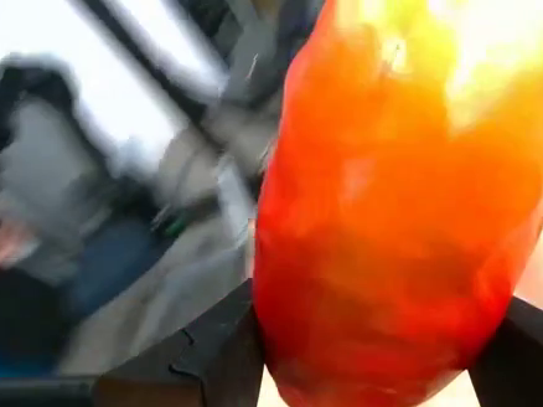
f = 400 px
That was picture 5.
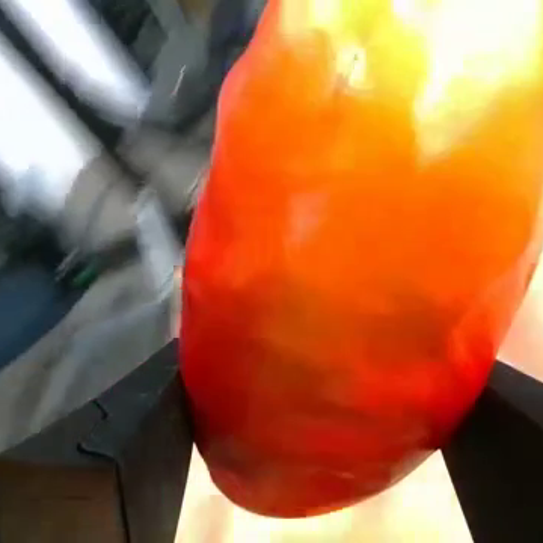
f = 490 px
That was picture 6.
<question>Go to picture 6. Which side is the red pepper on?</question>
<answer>right</answer>
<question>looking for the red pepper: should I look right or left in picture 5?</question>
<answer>right</answer>
